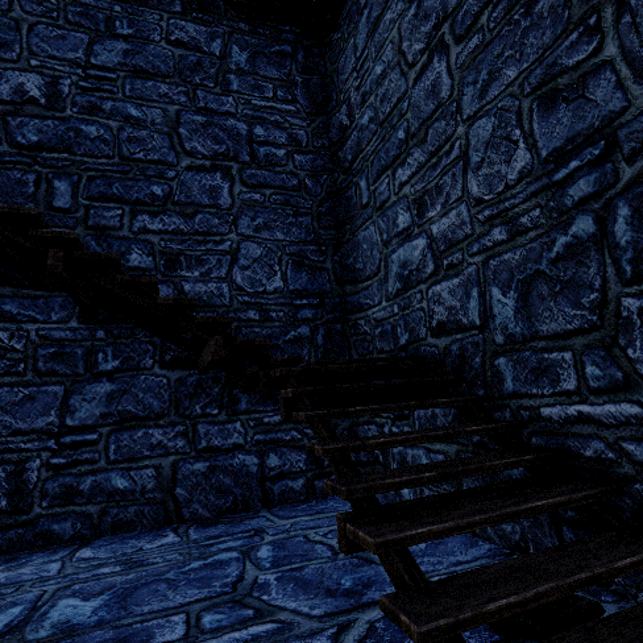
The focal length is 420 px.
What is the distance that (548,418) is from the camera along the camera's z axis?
312 cm

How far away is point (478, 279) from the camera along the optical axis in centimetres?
379

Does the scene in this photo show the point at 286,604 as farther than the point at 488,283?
No

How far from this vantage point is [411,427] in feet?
16.3

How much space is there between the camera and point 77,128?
5.85m

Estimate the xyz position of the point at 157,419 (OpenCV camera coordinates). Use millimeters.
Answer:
(-2061, 1217, 5533)

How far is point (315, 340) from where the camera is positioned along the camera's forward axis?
6411 mm

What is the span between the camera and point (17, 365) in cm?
516

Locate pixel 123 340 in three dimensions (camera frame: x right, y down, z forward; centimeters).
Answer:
(-253, 22, 557)

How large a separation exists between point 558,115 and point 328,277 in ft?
13.5

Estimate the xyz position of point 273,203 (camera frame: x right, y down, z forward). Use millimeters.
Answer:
(-750, -1888, 6606)

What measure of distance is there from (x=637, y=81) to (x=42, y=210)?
6.35m

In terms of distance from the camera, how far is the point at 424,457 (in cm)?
471

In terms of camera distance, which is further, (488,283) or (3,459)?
(3,459)

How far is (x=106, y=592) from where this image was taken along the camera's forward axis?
3.57 m

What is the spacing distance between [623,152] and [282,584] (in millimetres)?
3850

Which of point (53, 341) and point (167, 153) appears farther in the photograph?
point (167, 153)

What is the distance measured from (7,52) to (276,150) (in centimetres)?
381

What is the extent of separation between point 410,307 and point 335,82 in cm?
457

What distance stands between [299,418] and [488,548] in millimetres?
2029

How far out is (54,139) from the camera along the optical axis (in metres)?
5.73

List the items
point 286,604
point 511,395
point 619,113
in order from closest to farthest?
point 619,113 < point 286,604 < point 511,395

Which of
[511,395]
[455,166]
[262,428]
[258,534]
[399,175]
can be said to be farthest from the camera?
[262,428]
